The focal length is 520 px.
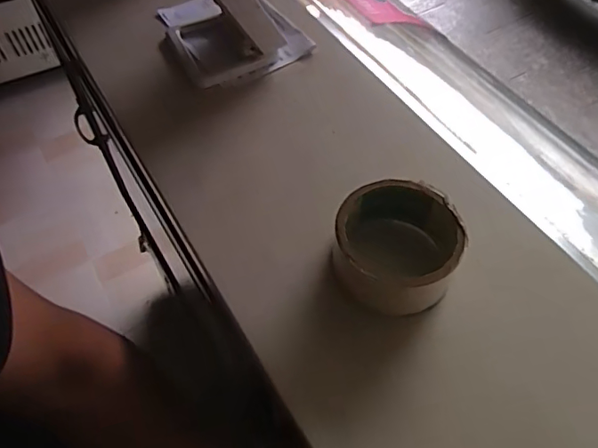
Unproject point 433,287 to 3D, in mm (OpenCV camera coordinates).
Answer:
(93, 44, 360)

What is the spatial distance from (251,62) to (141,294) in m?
1.434

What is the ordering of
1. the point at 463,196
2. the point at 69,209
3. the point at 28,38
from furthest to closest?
the point at 28,38, the point at 69,209, the point at 463,196

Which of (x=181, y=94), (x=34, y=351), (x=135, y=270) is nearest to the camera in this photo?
(x=34, y=351)

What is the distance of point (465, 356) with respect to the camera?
1.204 ft

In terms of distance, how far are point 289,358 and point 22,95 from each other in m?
2.642

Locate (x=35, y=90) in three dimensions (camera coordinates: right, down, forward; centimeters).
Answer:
(-127.2, -64.6, 251.1)

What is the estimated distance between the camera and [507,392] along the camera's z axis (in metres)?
0.360

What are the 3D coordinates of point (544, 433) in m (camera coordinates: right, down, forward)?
(0.163, 0.139, 0.347)

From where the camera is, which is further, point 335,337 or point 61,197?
point 61,197

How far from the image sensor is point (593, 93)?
248.6 cm

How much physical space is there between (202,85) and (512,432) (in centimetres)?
39.0

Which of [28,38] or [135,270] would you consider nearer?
[135,270]

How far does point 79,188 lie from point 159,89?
66.58 inches

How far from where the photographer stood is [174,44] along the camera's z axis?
532 millimetres

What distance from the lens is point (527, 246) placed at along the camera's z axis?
1.328ft

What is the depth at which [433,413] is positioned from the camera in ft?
1.124

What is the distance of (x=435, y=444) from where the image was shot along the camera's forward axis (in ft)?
1.092

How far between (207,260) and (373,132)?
176 millimetres

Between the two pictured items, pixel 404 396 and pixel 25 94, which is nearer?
pixel 404 396

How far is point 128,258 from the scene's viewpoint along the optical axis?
1.809 m

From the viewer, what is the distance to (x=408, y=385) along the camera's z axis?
0.348 metres

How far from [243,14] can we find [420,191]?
0.232 meters
